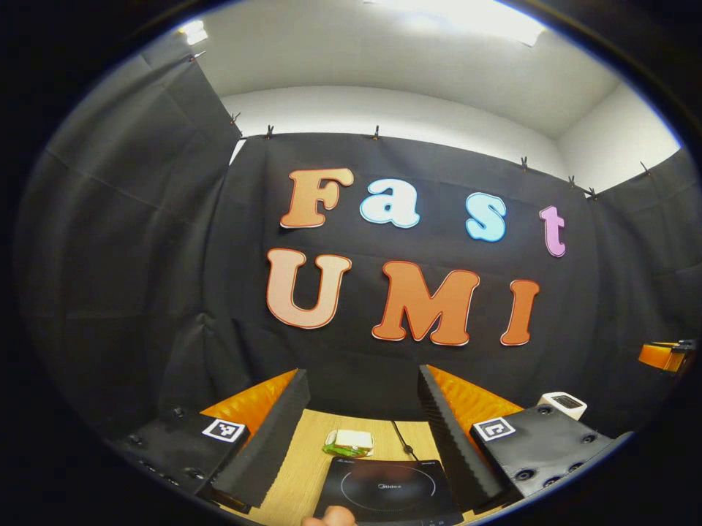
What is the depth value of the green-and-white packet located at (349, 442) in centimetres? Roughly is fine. 48 cm
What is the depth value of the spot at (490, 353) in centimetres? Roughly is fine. 73 cm
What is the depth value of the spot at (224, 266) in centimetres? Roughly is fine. 90 cm
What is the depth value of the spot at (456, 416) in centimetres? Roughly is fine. 8 cm
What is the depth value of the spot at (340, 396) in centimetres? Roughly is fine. 77 cm
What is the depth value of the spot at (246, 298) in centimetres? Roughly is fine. 90 cm
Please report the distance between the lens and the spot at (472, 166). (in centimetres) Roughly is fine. 95 cm
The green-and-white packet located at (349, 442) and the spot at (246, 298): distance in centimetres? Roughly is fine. 73 cm
